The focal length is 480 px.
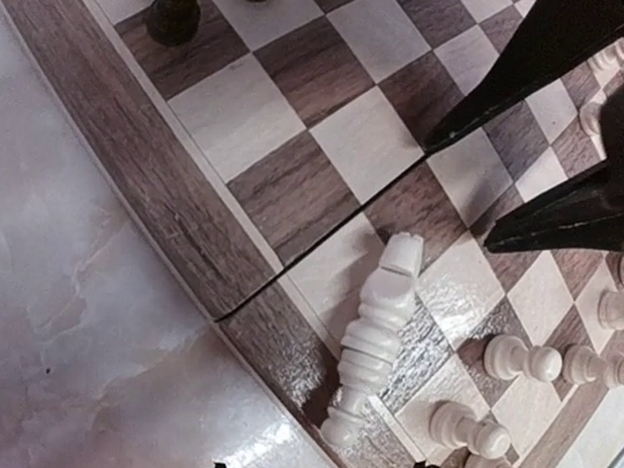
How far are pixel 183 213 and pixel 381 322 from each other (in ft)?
0.206

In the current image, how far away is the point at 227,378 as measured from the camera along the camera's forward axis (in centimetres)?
15.1

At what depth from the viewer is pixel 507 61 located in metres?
0.113

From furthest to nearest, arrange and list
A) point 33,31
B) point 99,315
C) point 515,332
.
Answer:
point 515,332 > point 99,315 > point 33,31

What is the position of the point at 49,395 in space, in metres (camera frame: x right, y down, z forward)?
(-0.084, 0.050, 0.130)

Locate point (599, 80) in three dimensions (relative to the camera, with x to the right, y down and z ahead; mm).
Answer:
(144, -78, 202)

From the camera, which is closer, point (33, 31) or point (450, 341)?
point (33, 31)

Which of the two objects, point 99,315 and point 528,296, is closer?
point 99,315

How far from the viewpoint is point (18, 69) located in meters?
0.134

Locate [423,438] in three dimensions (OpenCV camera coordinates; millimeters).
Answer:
(38, 68, 147)

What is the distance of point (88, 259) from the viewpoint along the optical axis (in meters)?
0.139

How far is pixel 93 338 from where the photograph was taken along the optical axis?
137 millimetres

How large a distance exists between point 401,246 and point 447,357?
4.7 centimetres

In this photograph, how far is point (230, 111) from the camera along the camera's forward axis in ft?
0.438

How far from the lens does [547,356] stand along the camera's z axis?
0.137 m

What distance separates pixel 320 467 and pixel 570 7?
164 millimetres

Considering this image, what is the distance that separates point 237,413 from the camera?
151 mm

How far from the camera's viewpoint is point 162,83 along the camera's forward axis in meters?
0.127

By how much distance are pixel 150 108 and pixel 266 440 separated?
0.114 m

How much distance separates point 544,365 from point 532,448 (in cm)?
5.7

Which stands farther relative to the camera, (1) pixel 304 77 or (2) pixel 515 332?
(2) pixel 515 332

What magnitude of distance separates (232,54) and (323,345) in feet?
0.297

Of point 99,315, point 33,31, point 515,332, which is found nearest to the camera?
point 33,31
